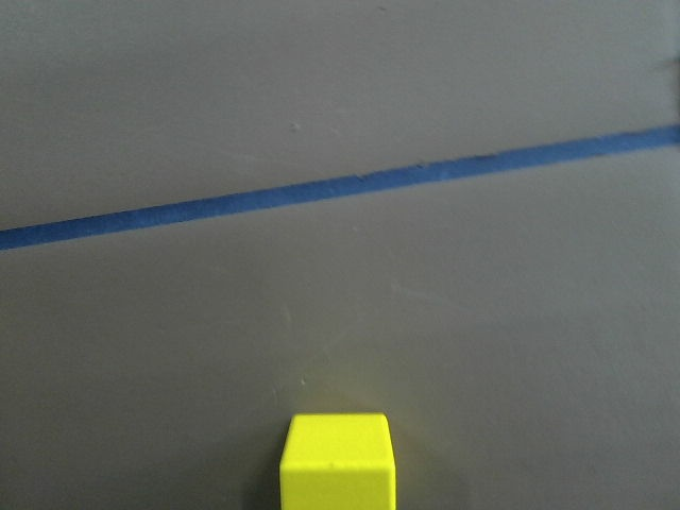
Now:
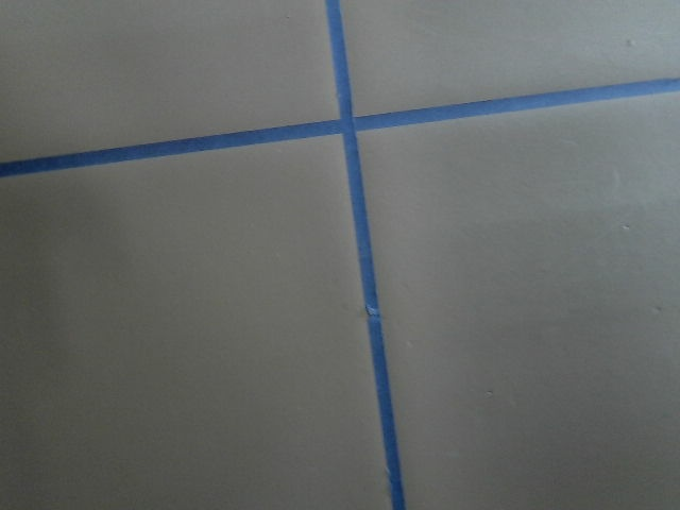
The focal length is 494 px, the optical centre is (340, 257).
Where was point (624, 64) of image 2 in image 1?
[286, 158]
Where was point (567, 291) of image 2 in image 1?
[228, 465]
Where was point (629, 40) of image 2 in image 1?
[292, 125]
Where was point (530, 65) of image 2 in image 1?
[155, 165]
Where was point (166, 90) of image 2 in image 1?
out of view
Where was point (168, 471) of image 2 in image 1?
out of view
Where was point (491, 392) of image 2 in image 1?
out of view
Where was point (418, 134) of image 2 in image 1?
[11, 264]
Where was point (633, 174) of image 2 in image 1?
[308, 309]
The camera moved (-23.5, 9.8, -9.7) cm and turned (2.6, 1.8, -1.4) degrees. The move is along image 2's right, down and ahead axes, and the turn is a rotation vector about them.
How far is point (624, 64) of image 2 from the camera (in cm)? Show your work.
In image 1: (286, 158)
Lens distortion: small
With the camera's turn undone = (286, 158) rotated by (-2.6, -1.8, 1.4) degrees = (273, 179)
Parallax in x = 273 − 624 = -351 px
Pixels from centre = 273 − 340 = -67 px
Depth = (focal length × move right − pixels from centre × move ahead) ÷ parallax = (494 × (-23.5) − (-67) × (-9.7)) ÷ (-351) = (-11609 − 649.9) ÷ (-351) = -12258.9 ÷ (-351) = 34.9 cm
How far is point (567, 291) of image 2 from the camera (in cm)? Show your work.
In image 1: (228, 465)
Lens distortion: small
With the camera's turn undone = (228, 465) rotated by (-2.6, -1.8, 1.4) degrees = (204, 491)
Parallax in x = 204 − 567 = -363 px
Pixels from centre = 204 − 340 = -136 px
Depth = (focal length × move right − pixels from centre × move ahead) ÷ parallax = (494 × (-23.5) − (-136) × (-9.7)) ÷ (-363) = (-11609 − 1319.2) ÷ (-363) = -12928.2 ÷ (-363) = 35.6 cm
